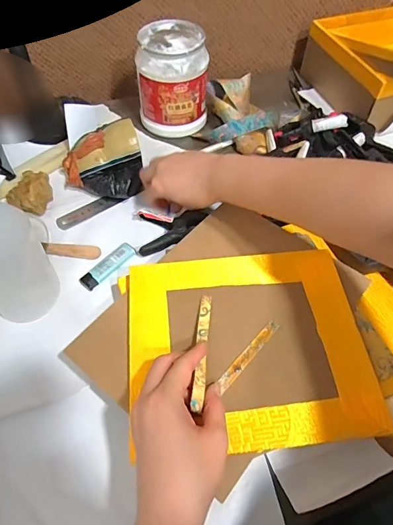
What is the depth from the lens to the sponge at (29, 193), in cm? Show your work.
Edges: (45, 173), (22, 210)
Real size parallel to the image plane ≈ 6.2 cm
Size in the image = √((45 − 22)² + (210 − 173)²) = 44 px
Focal length ≈ 380 px
Depth = focal length × real size / size in the image = 380 × 6.2 / 44 = 53.5 cm
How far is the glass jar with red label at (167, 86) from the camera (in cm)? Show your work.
Edges: (171, 19), (171, 138)
Real size parallel to the image plane ≈ 19.5 cm
Size in the image = 138 − 19 = 119 px
Depth = focal length × real size / size in the image = 380 × 19.5 / 119 = 62.3 cm
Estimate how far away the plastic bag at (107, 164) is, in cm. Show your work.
Edges: (119, 119), (119, 200)
Real size parallel to the image plane ≈ 11.5 cm
Size in the image = 200 − 119 = 81 px
Depth = focal length × real size / size in the image = 380 × 11.5 / 81 = 54.0 cm
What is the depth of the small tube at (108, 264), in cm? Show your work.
Edges: (83, 286), (132, 246)
Real size parallel to the image plane ≈ 8.0 cm
Size in the image = √((132 − 83)² + (286 − 246)²) = 63 px
Depth = focal length × real size / size in the image = 380 × 8.0 / 63 = 48.3 cm
